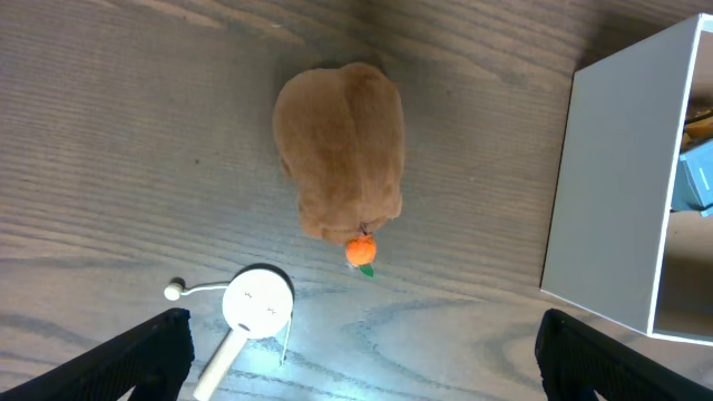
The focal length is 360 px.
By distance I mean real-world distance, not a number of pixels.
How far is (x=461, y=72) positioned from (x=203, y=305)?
272 mm

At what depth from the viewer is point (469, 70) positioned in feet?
0.964

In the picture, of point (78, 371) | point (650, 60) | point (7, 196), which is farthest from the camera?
point (7, 196)

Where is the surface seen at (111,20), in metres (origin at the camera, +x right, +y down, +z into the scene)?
(-0.182, -0.132, 0.262)

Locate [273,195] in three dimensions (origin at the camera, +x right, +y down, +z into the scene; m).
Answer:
(-0.066, -0.004, 0.277)

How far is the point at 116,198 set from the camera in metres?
0.263

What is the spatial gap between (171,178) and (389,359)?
0.219 meters

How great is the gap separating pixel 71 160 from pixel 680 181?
0.417m

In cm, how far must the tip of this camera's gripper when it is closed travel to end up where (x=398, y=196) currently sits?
14.1

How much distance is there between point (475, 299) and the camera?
296 mm

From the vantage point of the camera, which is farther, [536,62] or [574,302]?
[536,62]

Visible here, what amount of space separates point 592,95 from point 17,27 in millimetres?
427

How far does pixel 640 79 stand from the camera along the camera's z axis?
0.235 meters

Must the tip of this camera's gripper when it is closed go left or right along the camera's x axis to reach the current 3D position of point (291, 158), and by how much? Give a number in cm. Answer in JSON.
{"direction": "left", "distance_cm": 4.0}

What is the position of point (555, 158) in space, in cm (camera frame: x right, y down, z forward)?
(16.5, -3.6, 30.3)

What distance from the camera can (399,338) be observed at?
0.949 ft

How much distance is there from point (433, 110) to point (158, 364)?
258 mm

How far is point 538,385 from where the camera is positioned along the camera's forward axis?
304 mm

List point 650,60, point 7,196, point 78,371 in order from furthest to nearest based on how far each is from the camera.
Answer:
point 7,196 > point 650,60 > point 78,371

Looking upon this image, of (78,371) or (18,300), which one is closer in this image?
(78,371)

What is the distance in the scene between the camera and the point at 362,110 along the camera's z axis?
198mm

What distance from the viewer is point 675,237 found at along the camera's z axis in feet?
1.034

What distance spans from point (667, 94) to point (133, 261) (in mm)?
370

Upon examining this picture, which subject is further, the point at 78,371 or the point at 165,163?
the point at 165,163

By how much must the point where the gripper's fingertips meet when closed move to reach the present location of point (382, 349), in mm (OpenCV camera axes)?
(19, 84, 192)

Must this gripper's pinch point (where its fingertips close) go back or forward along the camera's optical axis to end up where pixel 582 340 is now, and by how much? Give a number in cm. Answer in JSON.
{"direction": "back", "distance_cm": 2.1}

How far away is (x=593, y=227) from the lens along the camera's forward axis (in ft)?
0.835
